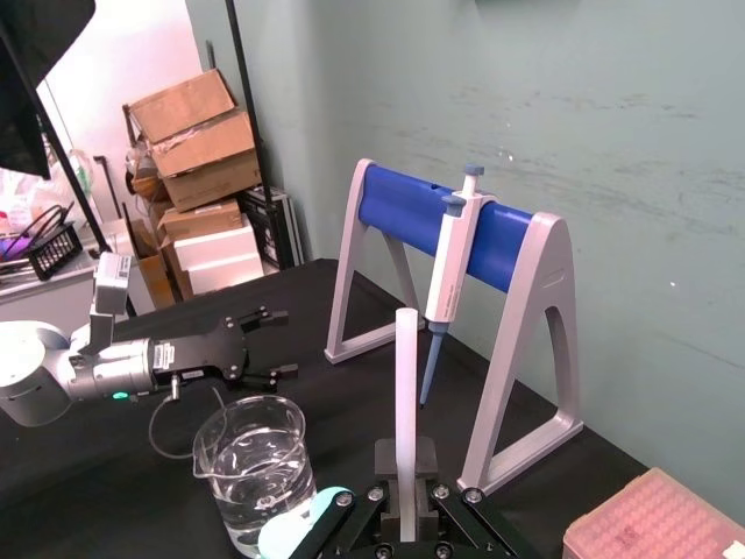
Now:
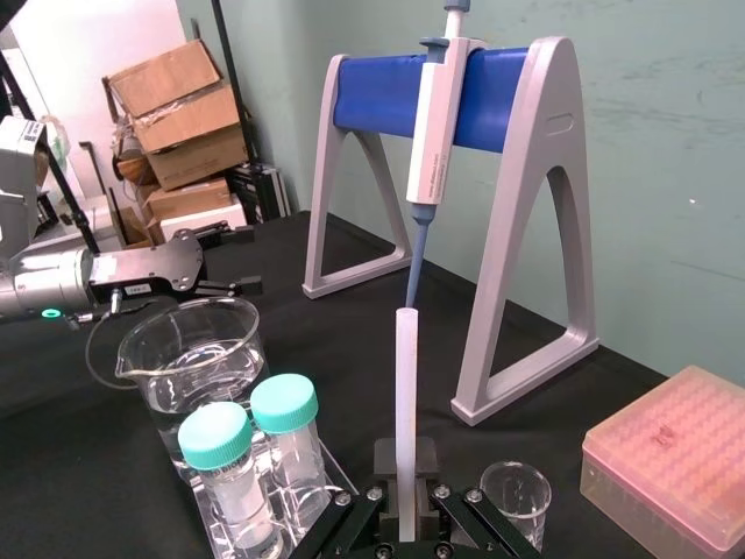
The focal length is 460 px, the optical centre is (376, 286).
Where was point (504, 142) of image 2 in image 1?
[509, 287]
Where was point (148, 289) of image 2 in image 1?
[201, 374]
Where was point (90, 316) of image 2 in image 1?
[147, 392]
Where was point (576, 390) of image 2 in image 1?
[562, 472]
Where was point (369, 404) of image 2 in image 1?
hidden
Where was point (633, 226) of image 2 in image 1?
[621, 297]
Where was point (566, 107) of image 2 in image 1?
[559, 265]
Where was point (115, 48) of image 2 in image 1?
[132, 67]
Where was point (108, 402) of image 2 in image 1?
[162, 465]
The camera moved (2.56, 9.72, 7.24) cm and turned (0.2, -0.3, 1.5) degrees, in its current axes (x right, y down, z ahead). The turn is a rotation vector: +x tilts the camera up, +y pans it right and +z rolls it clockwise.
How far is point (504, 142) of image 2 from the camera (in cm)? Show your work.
Match in image 1: (509, 287)
Lens distortion: small
Without the rotation = (509, 287) rotated by (-0.2, 0.3, -1.5) degrees = (512, 285)
Shift in y = 285 - 142 = 143 px
Pixels from centre = 285 - 286 = -1 px
Depth = (focal length × move down - pixels from centre × move ahead) / shift = (460 × 9.72 - (-1) × 7.24) / 143 = (4471.2 - (-7.24)) / 143 = 4478.44 / 143 = 31.3 cm
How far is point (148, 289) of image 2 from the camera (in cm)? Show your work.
Match in image 1: (201, 374)
Lens distortion: small
Without the rotation = (201, 374) rotated by (-0.2, 0.3, -1.5) degrees = (206, 380)
Shift in y = 380 - 289 = 91 px
Pixels from centre = 380 - 286 = 94 px
Depth = (focal length × move down - pixels from centre × move ahead) / shift = (460 × 9.72 - 94 × 7.24) / 91 = (4471.2 - 680.56) / 91 = 3790.64 / 91 = 41.7 cm
